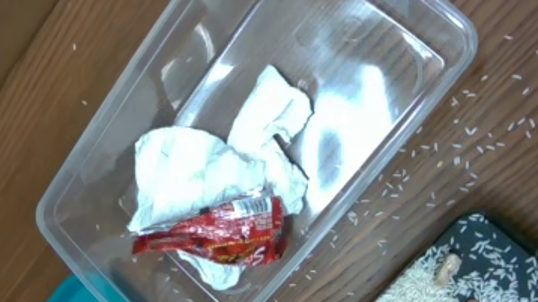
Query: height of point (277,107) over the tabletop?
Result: Approx. 1.6 centimetres
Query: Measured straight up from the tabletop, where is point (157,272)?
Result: Approx. 0.0 centimetres
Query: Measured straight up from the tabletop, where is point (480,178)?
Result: Approx. 0.0 centimetres
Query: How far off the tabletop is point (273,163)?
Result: Approx. 2.0 centimetres
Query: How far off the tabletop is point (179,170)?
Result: Approx. 2.4 centimetres
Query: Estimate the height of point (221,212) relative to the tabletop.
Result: Approx. 3.1 centimetres
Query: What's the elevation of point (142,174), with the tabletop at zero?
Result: Approx. 3.1 centimetres
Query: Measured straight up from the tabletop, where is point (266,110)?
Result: Approx. 1.7 centimetres
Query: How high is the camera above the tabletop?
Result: Approx. 41.3 centimetres
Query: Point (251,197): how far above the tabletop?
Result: Approx. 2.5 centimetres
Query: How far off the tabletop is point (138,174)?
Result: Approx. 3.2 centimetres
